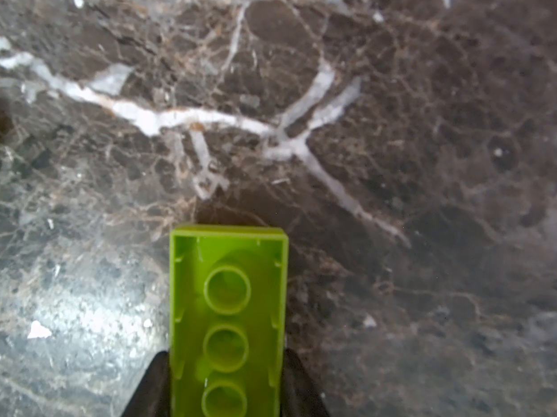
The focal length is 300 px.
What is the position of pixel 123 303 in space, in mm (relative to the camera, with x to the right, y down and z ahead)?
(-52, 30, 95)

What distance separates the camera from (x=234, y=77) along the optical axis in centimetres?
9.0

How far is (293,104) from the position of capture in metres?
0.094

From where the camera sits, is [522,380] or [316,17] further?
[522,380]

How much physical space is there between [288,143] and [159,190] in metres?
0.043

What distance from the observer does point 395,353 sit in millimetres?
108

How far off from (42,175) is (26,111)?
2.0 centimetres

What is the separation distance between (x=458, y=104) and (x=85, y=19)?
0.116 m

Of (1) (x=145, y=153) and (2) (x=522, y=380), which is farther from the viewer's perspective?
(2) (x=522, y=380)

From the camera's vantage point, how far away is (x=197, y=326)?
0.272 feet

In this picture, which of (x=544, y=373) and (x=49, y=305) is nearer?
(x=49, y=305)

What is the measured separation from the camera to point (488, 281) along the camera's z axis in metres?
0.109

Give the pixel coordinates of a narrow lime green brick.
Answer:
(227, 288)

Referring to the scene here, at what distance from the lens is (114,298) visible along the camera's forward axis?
9.4cm

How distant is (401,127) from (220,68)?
58 mm

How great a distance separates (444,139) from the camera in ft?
0.333

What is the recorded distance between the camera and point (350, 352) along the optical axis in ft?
0.350

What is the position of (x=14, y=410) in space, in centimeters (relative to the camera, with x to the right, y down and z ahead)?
(-9.4, 6.8, 9.4)
